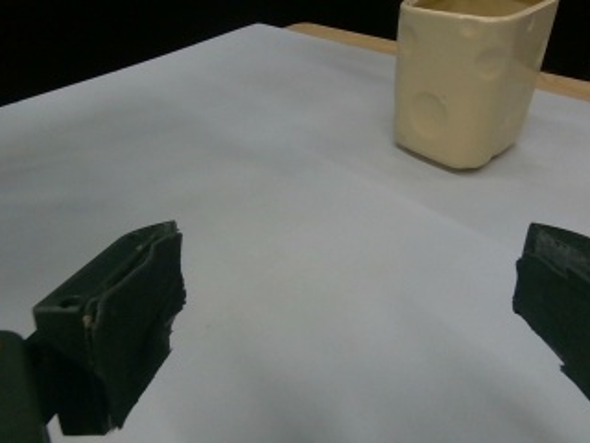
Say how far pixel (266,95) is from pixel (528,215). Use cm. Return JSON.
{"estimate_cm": 29.3}
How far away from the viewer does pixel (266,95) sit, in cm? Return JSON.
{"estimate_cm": 44.1}
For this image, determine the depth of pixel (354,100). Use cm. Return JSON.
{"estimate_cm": 41.0}
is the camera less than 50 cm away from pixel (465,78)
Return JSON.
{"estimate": true}
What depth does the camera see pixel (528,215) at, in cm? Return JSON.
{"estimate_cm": 25.6}
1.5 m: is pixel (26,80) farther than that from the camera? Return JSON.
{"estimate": false}
